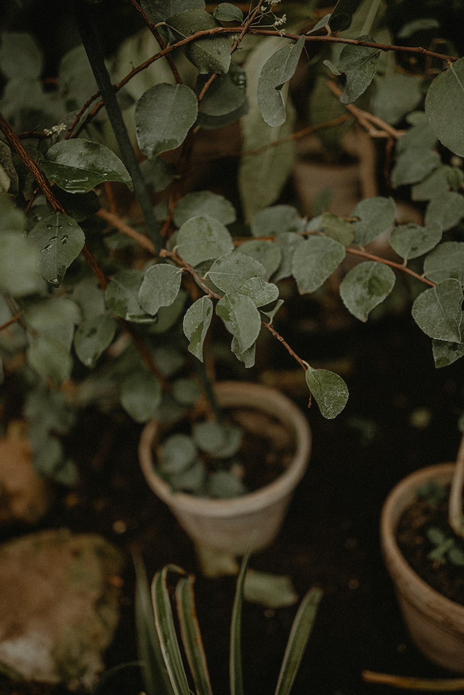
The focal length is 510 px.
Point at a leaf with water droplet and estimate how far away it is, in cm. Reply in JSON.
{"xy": [56, 246], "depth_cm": 32.0}
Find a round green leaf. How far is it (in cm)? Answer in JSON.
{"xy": [82, 165], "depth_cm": 31.4}
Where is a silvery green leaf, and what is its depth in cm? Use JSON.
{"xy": [277, 82], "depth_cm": 30.5}
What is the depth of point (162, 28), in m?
0.327
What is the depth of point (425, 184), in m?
0.434
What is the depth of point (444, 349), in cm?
34.8
